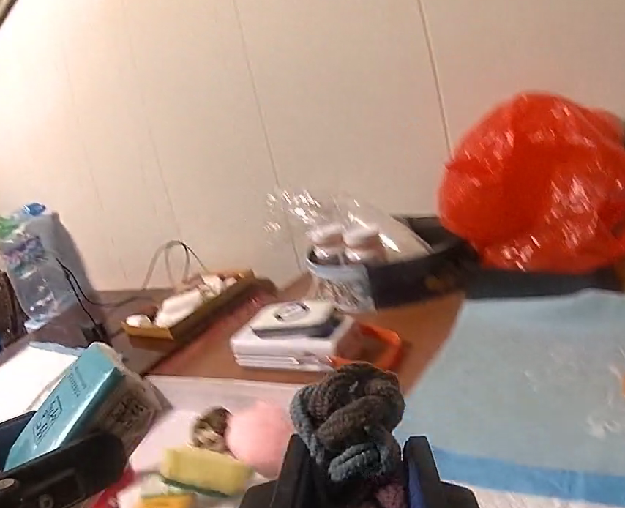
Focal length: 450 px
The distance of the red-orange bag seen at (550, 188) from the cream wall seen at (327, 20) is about 54.7 cm.
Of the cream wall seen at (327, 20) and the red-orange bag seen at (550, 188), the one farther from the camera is the cream wall.
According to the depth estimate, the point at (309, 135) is 90.7 cm from the camera.
